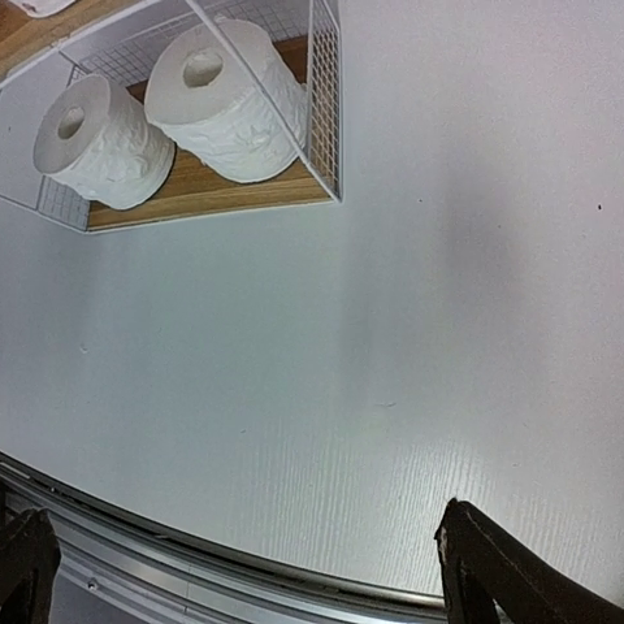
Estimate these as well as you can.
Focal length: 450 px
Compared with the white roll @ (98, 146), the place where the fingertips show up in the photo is lower.
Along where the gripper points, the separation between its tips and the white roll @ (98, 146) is 32.8 cm.
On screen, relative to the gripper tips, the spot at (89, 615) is lower.
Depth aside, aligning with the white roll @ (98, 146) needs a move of 12.6 cm left and 6.0 cm up.
